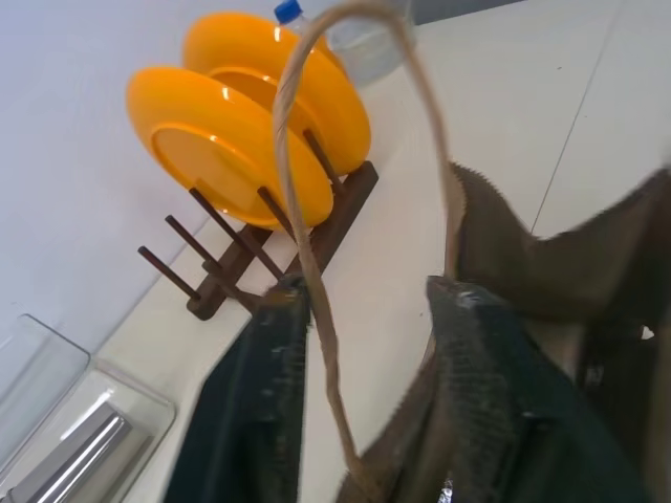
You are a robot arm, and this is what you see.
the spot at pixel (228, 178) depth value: 34.0 cm
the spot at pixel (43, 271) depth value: 42.8 cm
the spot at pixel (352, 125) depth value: 34.9 cm
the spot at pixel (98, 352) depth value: 46.0 cm
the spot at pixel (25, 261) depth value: 41.7 cm
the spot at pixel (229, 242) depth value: 46.3 cm
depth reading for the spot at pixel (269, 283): 38.8 cm
